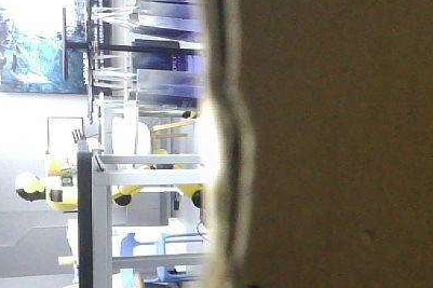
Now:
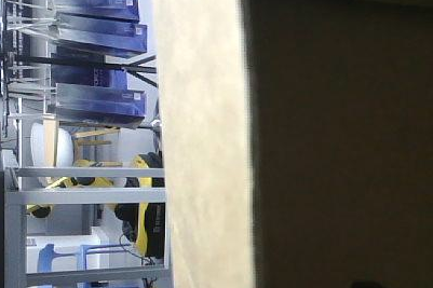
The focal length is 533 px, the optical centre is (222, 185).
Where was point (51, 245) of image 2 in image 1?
[132, 234]
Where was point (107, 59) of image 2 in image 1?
[185, 45]
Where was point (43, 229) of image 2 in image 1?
[124, 220]
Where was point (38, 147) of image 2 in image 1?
[118, 142]
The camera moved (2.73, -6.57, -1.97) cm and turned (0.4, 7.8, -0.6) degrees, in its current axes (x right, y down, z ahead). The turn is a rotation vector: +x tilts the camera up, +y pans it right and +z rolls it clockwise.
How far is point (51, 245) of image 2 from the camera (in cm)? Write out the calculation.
Same point in image 1: (132, 234)
Lens distortion: small
Corrected for the turn = (132, 234) rotated by (-0.4, -7.8, 0.6) degrees = (54, 238)
Shift in y = 238 - 245 = -7 px, too small to triangulate
Depth ~ 547.2 cm
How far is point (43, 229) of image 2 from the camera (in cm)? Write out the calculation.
Same point in image 1: (124, 220)
Lens distortion: small
Corrected for the turn = (124, 220) rotated by (-0.4, -7.8, 0.6) degrees = (46, 224)
Shift in y = 224 - 229 = -5 px, too small to triangulate
Depth ~ 617.5 cm
